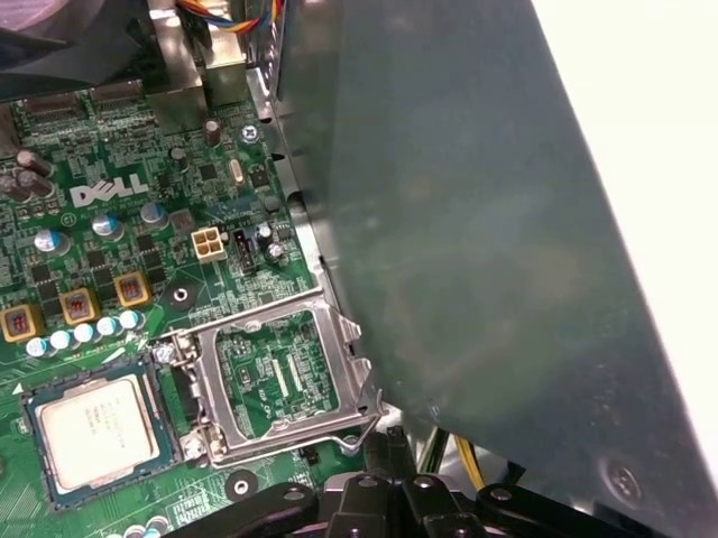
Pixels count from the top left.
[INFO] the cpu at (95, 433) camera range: 15.0 cm
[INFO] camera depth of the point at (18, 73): 11.7 cm
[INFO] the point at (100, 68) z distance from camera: 12.0 cm
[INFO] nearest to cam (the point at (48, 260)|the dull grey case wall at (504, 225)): The dull grey case wall at (504, 225)
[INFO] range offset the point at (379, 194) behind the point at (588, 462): 4.6 cm
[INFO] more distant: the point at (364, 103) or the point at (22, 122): The point at (22, 122)
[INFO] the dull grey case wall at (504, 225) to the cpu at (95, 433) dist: 15.3 cm
